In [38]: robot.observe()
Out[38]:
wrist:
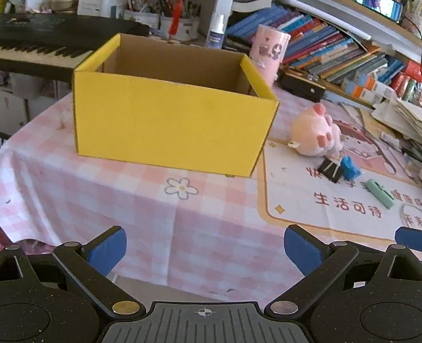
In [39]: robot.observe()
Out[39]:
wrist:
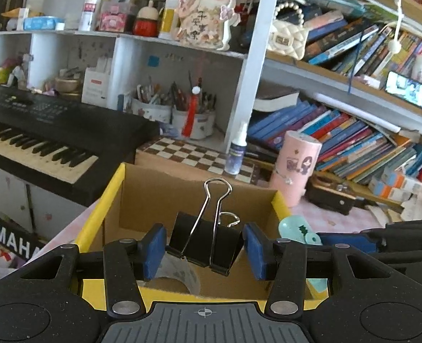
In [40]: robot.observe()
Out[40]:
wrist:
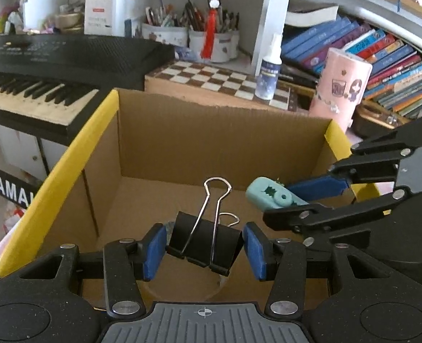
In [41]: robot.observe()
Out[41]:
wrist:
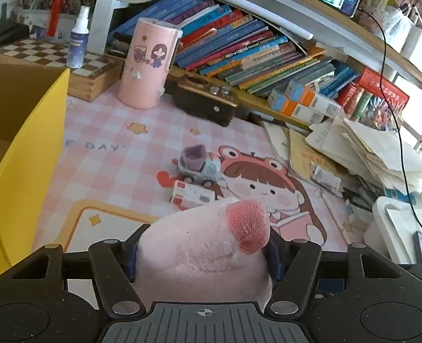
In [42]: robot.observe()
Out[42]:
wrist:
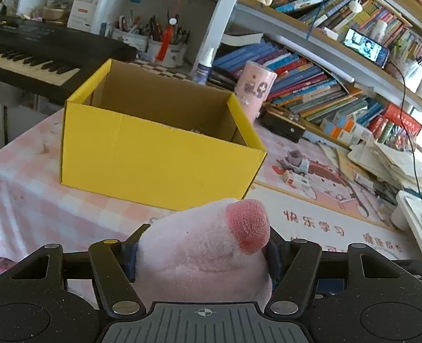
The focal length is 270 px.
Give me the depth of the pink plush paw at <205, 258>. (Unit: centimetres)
10.3
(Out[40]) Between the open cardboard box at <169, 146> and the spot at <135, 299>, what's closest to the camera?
spot at <135, 299>
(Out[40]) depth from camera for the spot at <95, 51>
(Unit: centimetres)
55.8
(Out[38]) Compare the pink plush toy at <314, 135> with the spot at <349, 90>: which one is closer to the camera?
pink plush toy at <314, 135>
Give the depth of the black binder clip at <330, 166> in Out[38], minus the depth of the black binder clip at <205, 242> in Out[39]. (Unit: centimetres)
27.5
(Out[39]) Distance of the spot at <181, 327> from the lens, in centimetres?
5.4
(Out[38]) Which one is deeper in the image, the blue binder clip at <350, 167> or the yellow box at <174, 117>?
blue binder clip
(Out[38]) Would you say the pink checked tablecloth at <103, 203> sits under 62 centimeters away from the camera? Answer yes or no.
yes
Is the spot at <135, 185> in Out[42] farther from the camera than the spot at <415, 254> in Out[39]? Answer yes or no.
yes
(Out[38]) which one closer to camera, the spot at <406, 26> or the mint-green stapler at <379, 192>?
mint-green stapler at <379, 192>
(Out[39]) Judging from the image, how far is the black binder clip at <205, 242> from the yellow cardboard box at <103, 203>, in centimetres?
17.6
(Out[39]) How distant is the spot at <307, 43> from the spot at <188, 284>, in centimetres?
65.9
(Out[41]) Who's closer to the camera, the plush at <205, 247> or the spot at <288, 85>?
plush at <205, 247>
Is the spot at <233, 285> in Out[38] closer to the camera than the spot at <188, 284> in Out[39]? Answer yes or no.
no
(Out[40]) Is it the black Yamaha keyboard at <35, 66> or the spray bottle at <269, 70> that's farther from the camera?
black Yamaha keyboard
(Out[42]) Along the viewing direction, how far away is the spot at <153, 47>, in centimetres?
86.9
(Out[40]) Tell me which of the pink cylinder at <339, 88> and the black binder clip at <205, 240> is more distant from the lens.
pink cylinder
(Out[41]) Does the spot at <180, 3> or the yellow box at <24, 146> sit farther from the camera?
spot at <180, 3>
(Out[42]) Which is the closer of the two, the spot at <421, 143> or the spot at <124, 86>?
spot at <124, 86>
